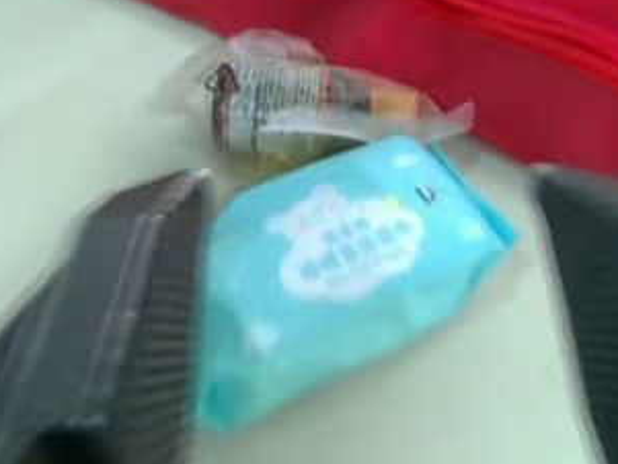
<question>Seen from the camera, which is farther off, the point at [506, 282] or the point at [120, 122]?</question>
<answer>point at [120, 122]</answer>
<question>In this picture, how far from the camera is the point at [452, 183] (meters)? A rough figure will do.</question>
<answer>0.23</answer>
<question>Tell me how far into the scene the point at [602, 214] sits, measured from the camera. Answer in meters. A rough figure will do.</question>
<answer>0.08</answer>
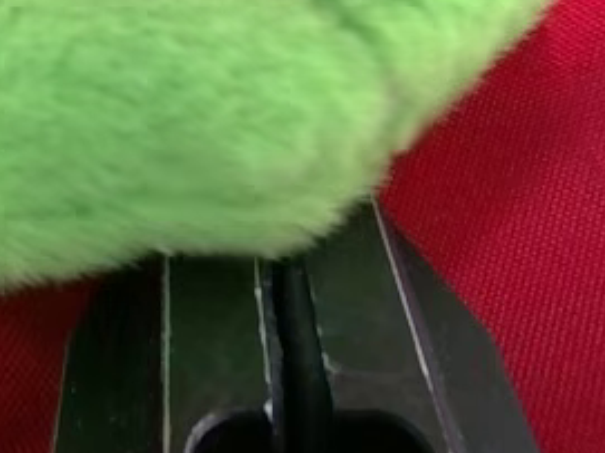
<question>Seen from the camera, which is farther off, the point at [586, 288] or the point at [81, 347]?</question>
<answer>point at [586, 288]</answer>
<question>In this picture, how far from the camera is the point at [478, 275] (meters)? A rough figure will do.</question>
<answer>0.09</answer>
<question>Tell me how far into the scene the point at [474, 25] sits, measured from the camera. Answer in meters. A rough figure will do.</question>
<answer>0.06</answer>
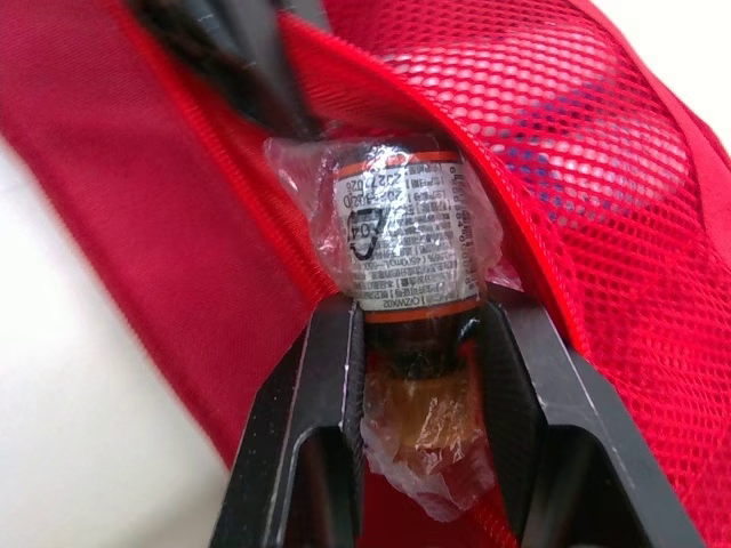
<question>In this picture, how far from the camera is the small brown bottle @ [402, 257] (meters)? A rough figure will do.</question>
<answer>0.08</answer>
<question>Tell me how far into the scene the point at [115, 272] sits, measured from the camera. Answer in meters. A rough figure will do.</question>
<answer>0.09</answer>
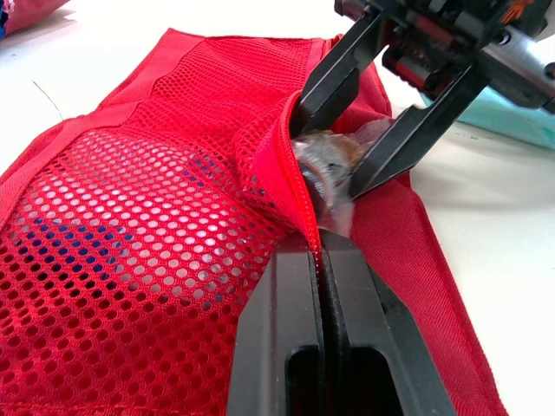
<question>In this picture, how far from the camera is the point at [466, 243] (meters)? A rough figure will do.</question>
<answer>0.13</answer>
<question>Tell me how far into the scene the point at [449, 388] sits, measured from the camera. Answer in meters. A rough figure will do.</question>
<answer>0.09</answer>
